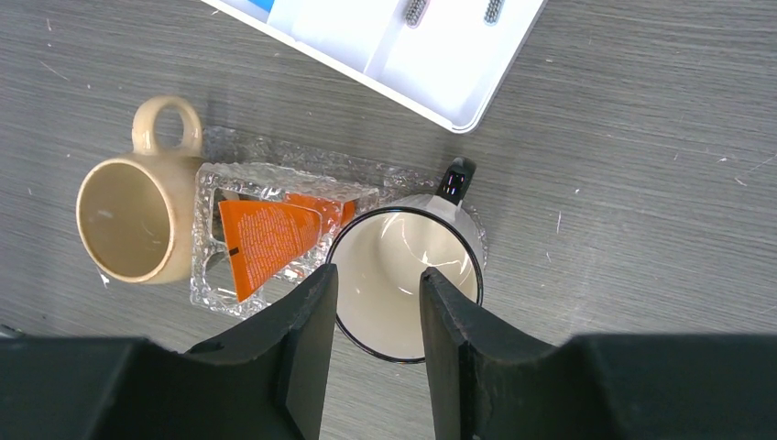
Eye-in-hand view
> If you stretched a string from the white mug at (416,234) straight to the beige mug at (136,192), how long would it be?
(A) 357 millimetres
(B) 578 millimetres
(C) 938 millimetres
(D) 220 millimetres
D
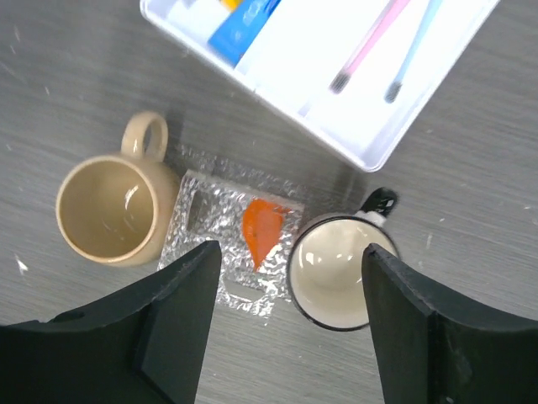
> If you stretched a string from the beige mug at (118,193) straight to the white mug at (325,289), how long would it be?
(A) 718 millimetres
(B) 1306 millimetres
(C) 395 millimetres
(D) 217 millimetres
D
